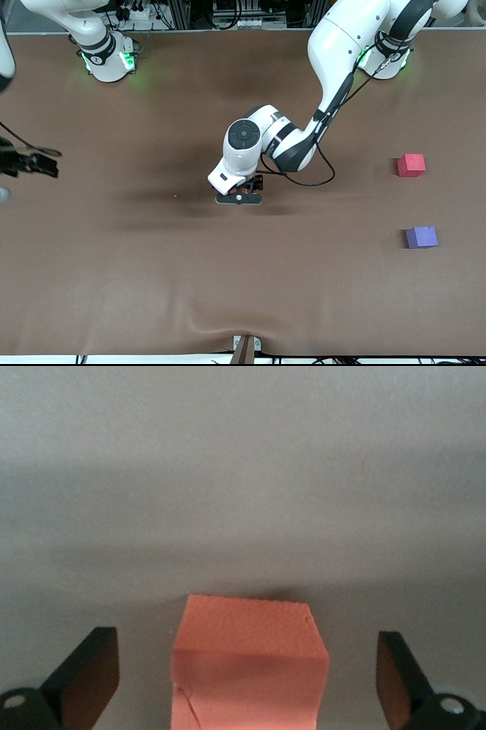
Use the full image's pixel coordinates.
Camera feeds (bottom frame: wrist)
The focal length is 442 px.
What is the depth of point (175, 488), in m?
0.203
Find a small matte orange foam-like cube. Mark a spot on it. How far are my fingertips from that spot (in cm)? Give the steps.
Where the fingertips would meet: at (248, 656), depth: about 16.4 cm
Small matte orange foam-like cube: at (248, 678), depth: about 15.6 cm
Forward = object depth - fingertip depth = 15.6 - 16.4 = -0.8 cm
Right of the fingertips: about 0.0 cm
Down from the fingertips: about 0.5 cm
Total distance = sqrt(forward^2 + right^2 + down^2) = sqrt((-0.8)^2 + 0.0^2 + 0.5^2) = 0.9 cm
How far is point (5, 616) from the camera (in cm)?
20.5
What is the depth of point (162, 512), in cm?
20.4
